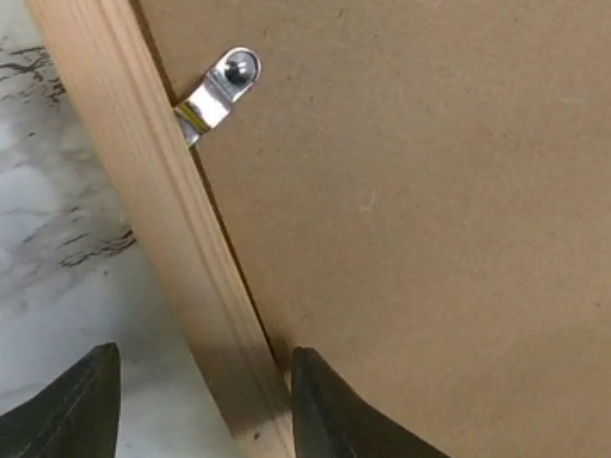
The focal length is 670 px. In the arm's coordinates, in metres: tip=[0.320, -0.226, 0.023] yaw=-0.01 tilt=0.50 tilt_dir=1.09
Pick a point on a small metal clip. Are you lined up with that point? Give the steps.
Small metal clip: pixel (235, 72)
Going straight down, the gripper lands at: (205, 361)
Offset right in the picture ≈ 0.007 m
Offset up in the picture ≈ 0.062 m
Picture right, in the arm's axes = (cos(yaw), sin(yaw)) = (cos(-0.01), sin(-0.01)) = (1.000, -0.010)
Picture up, in the arm's axes = (-sin(yaw), cos(yaw)) = (0.010, 1.000)
Move = offset right * picture right + offset up * picture up = 0.007 * (1.000, -0.010) + 0.062 * (0.010, 1.000) = (0.008, 0.062) m
New position = tip + move = (0.320, -0.226) + (0.008, 0.062) = (0.328, -0.164) m
Distance to move = sqrt(0.008^2 + 0.062^2) = 0.063 m
Lined up (within 0.02 m)? 0.063 >= 0.02, so no
